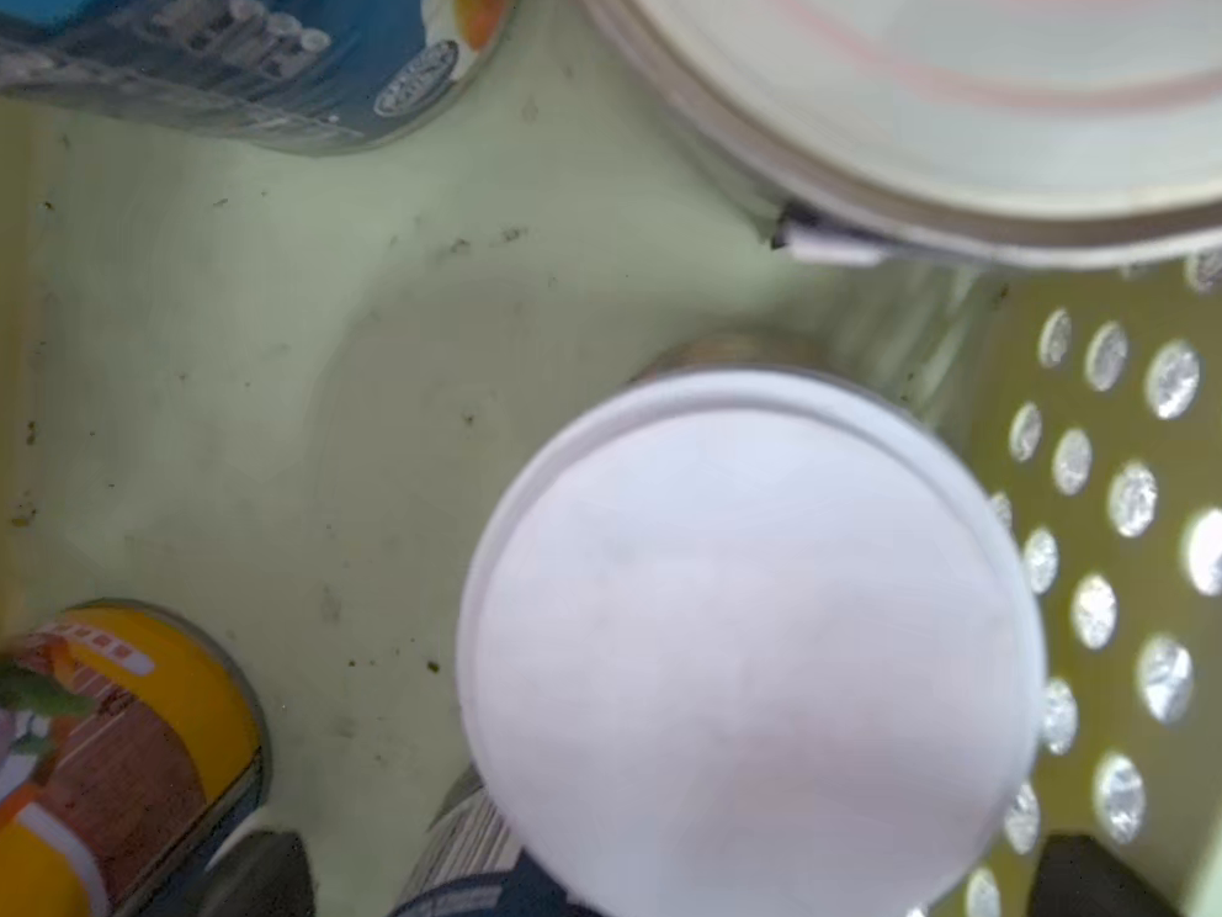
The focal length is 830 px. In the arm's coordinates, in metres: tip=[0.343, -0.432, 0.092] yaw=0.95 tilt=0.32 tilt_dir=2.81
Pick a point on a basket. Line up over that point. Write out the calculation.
Basket: at (265, 356)
Spot straight below the gripper: (670, 877)
Gap right in the picture ~ -0.089 m
Gap up in the picture ~ 0.048 m
Picture right, in the arm's axes = (cos(yaw), sin(yaw)) = (cos(0.95), sin(0.95)) = (0.582, 0.813)
Picture up, in the arm's axes = (-sin(yaw), cos(yaw)) = (-0.813, 0.582)
Move = gap right * picture right + gap up * picture up = -0.089 * (0.582, 0.813) + 0.048 * (-0.813, 0.582) = (-0.091, -0.044) m
Target = tip + move = (0.343, -0.432) + (-0.091, -0.044) = (0.252, -0.476) m
Distance to move = sqrt((-0.091)**2 + (-0.044)**2) = 0.101 m
Lined up already (within 0.02 m)? 0.101 >= 0.02, so no
